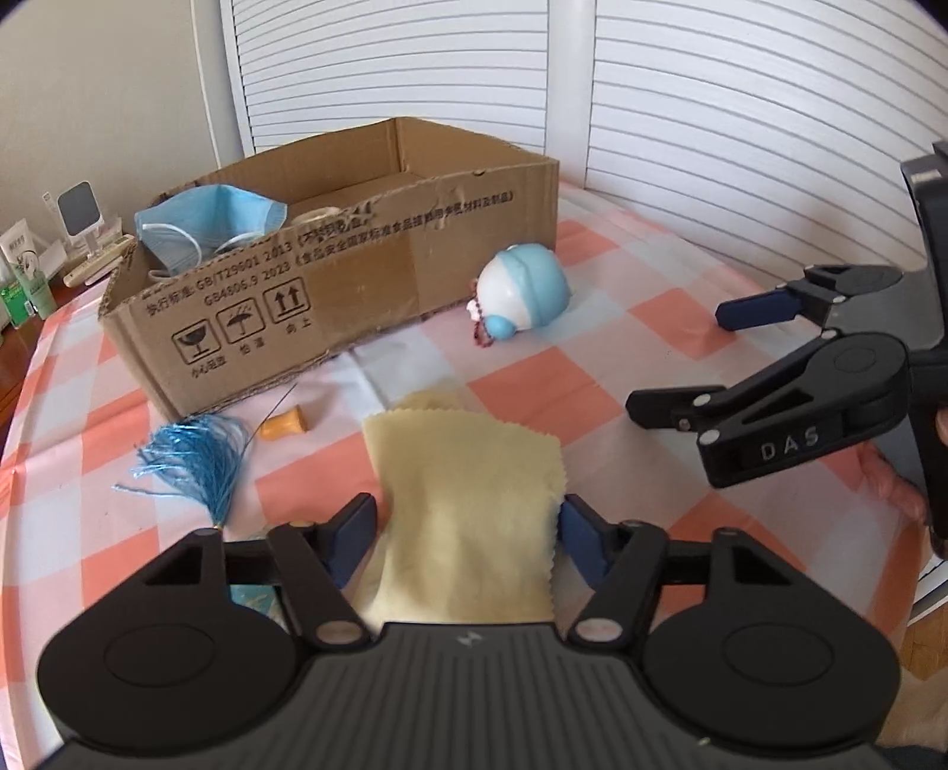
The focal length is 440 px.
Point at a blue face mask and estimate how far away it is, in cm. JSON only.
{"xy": [208, 220], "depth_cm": 27.0}
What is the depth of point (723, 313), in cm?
23.1
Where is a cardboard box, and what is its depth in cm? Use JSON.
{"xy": [429, 199], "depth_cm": 19.7}
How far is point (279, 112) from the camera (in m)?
0.67
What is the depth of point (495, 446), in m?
0.15
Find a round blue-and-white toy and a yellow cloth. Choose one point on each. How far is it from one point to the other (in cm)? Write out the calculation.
Round blue-and-white toy: at (521, 289), depth ~ 21.3 cm
Yellow cloth: at (472, 487), depth ~ 14.5 cm
Difference in the image plane ~ 8.7 cm
Depth difference = 21.3 - 14.5 = 6.8 cm
Straight-line distance = sqrt(difference in the image plane**2 + depth difference**2) = sqrt(8.7**2 + 6.8**2) = 11.0 cm
